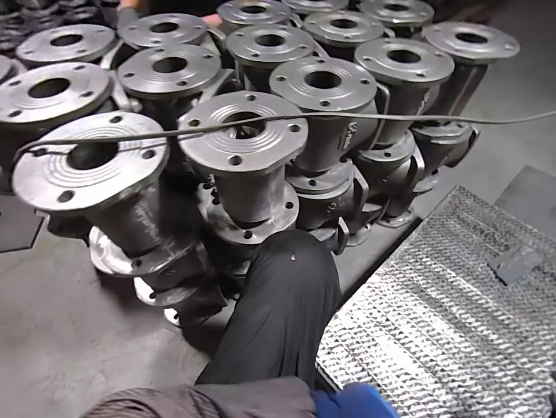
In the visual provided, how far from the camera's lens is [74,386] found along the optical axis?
2.244ft

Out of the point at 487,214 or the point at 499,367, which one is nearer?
the point at 499,367

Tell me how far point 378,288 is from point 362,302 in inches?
2.20

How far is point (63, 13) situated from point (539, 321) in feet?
7.44

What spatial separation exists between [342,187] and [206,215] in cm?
29.2

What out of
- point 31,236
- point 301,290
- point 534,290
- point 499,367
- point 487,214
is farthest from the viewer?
point 31,236

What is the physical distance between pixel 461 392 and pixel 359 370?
19.5 centimetres

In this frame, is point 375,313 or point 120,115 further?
point 375,313

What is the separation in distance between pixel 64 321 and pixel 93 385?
219mm

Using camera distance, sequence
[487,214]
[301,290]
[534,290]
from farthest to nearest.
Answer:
1. [487,214]
2. [534,290]
3. [301,290]

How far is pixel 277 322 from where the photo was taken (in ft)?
1.19

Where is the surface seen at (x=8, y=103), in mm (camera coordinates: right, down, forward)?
(-423, -166, 416)

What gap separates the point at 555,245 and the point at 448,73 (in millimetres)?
601

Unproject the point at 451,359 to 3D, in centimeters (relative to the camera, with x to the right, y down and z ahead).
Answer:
(36.2, 31.4, 55.2)

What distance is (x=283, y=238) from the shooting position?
43.5 centimetres

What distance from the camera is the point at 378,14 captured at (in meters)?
0.64

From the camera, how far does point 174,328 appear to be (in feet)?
2.56

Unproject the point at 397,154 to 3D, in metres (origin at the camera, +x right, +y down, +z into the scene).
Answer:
(0.277, -0.126, 0.613)

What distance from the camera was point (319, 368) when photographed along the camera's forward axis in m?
0.54

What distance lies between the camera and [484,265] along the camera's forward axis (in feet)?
2.23

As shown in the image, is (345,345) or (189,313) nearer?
(345,345)

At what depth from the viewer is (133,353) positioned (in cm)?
73.8

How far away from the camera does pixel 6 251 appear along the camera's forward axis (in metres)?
0.90
